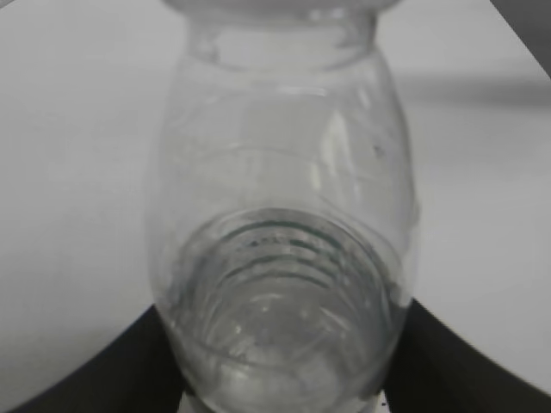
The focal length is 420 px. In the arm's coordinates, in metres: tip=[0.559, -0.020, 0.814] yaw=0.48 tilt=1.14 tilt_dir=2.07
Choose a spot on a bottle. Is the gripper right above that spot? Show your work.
Bottle: pixel (284, 210)
Going straight down, the gripper lands at: (287, 399)
Offset right in the image ≈ 0.000 m
Offset up in the image ≈ 0.102 m
Image right, in the arm's axes = (cos(yaw), sin(yaw)) = (cos(0.48), sin(0.48)) = (0.887, 0.462)
Image up, in the arm's axes = (-sin(yaw), cos(yaw)) = (-0.462, 0.887)
Move = offset right × image right + offset up × image up = 0.000 × (0.887, 0.462) + 0.102 × (-0.462, 0.887) = (-0.047, 0.090) m
Target = tip + move = (0.559, -0.020) + (-0.047, 0.090) = (0.512, 0.070) m
Distance to move = √((-0.047)² + 0.090²) = 0.102 m
Lined up (within 0.02 m)? 0.102 ≥ 0.02, so no
